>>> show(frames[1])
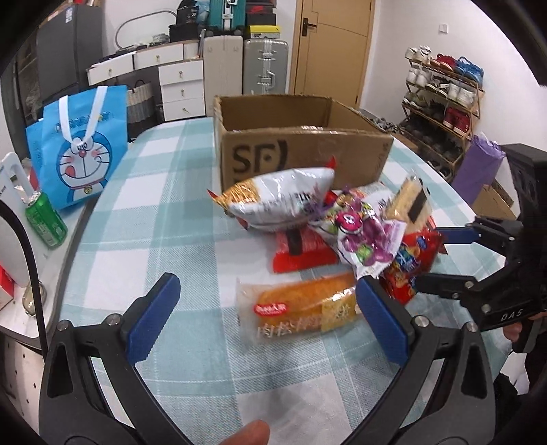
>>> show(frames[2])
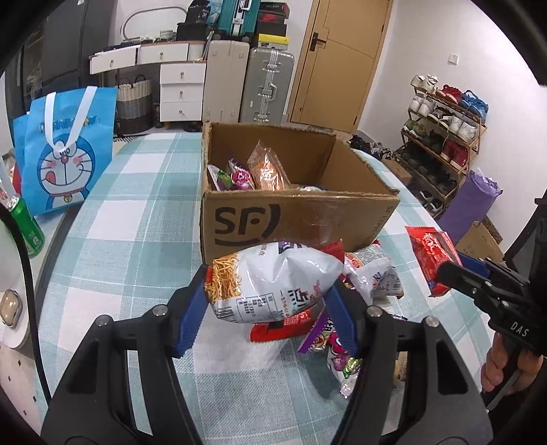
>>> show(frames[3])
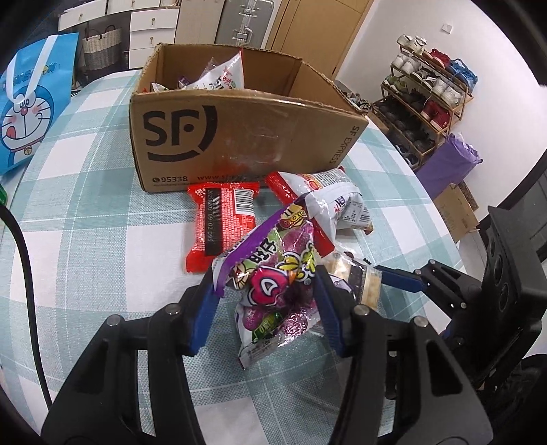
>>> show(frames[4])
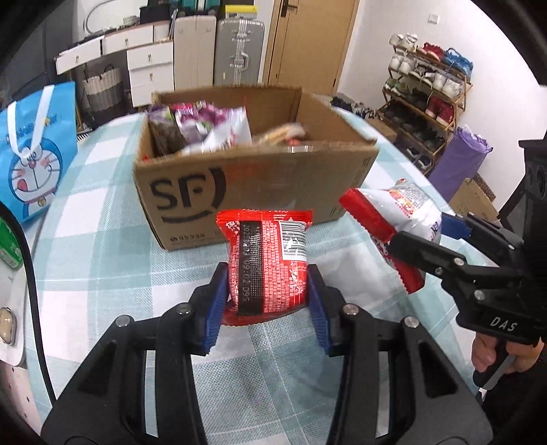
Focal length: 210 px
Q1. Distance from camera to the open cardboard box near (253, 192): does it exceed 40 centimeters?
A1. Nope.

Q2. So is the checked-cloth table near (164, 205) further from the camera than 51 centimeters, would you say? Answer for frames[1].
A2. Nope.

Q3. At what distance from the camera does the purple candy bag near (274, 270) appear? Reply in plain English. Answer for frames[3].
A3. Roughly 10.6 centimeters.

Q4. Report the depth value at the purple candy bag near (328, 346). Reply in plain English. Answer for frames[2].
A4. It's 15.1 centimeters away.

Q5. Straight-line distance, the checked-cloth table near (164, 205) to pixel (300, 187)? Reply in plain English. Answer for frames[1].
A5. The distance is about 20.2 centimeters.

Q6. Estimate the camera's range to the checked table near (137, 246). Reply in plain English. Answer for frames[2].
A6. Estimated at 23.0 centimeters.

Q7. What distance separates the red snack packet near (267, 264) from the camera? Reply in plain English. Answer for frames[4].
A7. 11.4 centimeters, roughly.

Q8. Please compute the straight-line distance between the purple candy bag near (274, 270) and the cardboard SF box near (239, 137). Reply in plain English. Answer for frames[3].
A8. Looks like 11.2 centimeters.

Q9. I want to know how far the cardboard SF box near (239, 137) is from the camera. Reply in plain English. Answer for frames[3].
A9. Somewhere near 16.4 centimeters.

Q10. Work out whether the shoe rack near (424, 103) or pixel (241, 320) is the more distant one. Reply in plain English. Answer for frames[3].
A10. That's the shoe rack near (424, 103).

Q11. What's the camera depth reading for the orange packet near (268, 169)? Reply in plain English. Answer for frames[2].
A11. Close to 26.6 centimeters.

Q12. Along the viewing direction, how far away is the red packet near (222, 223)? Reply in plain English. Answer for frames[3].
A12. Looks like 16.7 centimeters.

